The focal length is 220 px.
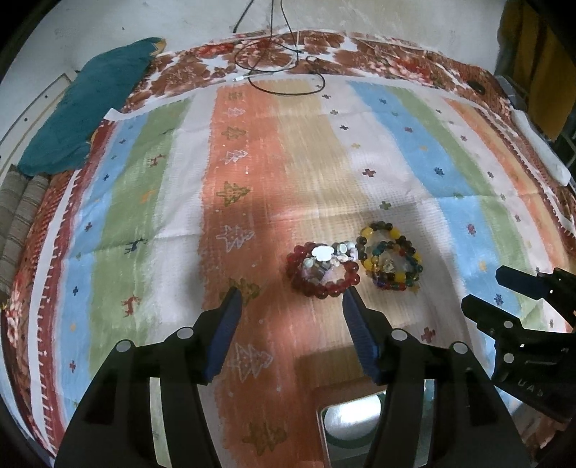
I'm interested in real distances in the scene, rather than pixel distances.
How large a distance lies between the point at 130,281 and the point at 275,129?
31.3 cm

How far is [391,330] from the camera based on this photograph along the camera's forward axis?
77 mm

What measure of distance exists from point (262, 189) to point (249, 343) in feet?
0.60

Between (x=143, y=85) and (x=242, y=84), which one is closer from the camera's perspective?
(x=242, y=84)

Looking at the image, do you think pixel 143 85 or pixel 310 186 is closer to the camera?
pixel 310 186

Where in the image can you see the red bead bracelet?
(324, 274)

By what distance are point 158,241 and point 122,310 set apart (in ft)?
0.33

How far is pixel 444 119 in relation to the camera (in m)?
0.41

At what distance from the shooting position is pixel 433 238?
0.24 meters

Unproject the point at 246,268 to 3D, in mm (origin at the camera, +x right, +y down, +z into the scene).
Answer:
(-48, 33, 228)

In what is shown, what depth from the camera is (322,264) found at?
0.758 feet

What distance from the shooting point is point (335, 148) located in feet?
1.04

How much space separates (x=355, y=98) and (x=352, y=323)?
476 millimetres

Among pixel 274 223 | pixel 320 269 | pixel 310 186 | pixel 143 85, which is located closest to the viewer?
pixel 320 269

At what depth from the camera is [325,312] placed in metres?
0.21

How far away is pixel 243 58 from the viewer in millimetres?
491

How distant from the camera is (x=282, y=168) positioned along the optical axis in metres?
0.30

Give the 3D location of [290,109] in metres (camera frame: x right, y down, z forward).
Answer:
(-0.002, -0.240, 0.368)
